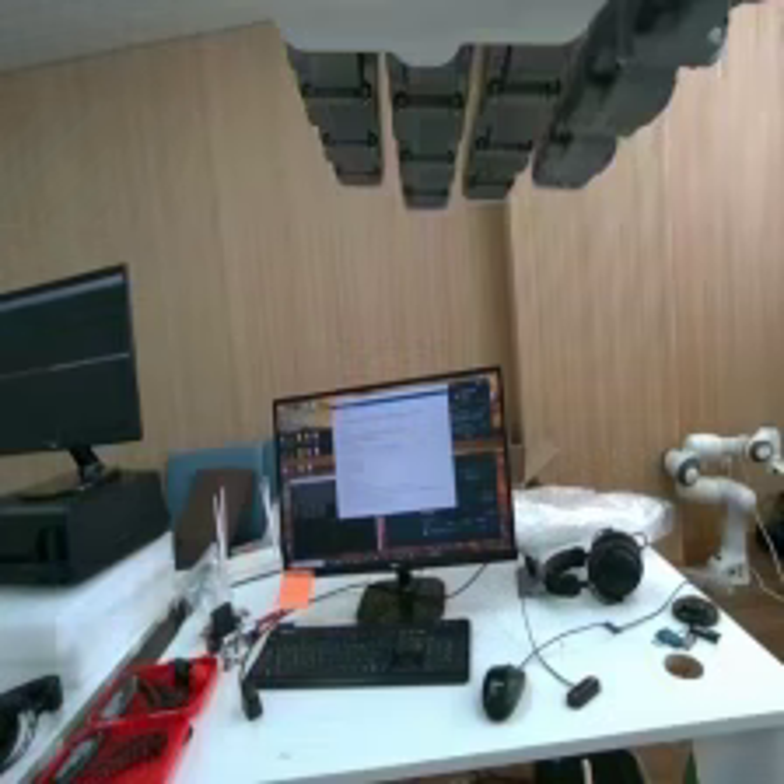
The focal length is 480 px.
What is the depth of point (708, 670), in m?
0.80
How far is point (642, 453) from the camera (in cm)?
259.0
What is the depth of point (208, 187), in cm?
283.6
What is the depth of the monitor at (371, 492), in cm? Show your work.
Actual size ≈ 52.1 cm
Endpoints: (281, 500), (508, 482)
Size in the image = √((508 − 281)² + (500 − 482)²) = 228 px
Depth = focal length × actual size ÷ size in the image = 480 × 52.1 ÷ 228 = 109.7 cm
